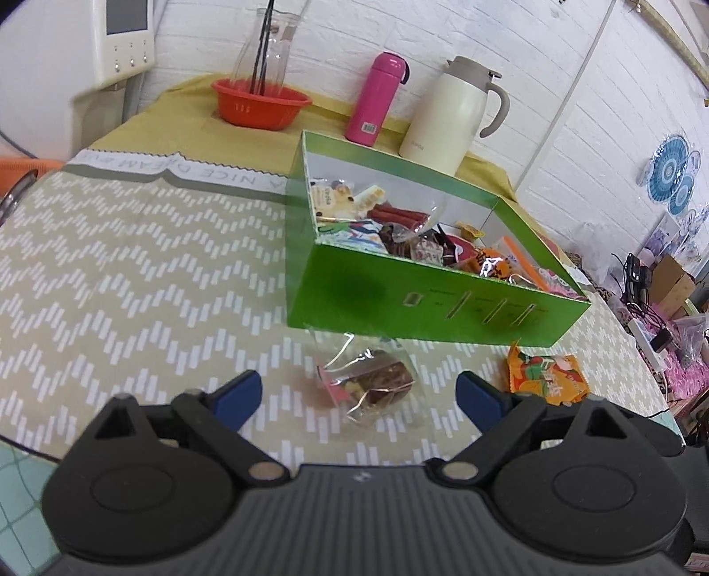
Pixel x=372, y=425 — depth?
A: 0.181 m
B: 0.099 m
Answer: A
Estimate how far from the lens pixel x=181, y=172 is.
A: 0.152 m
B: 0.298 m
C: 0.584 m
Answer: B
Would pixel x=551, y=65 be farther from the viewpoint than pixel x=294, y=262?
A: No
B: Yes
Answer: B
Next, the distance between pixel x=181, y=172 and pixel x=597, y=524.
A: 0.394 m
B: 0.728 m
Answer: A
please estimate depth for pixel x=184, y=148
A: 0.215 m
B: 0.538 m
C: 0.136 m
D: 0.340 m
Answer: D
Find the depth of pixel x=597, y=524.
A: 0.018 m
B: 0.036 m
Answer: B
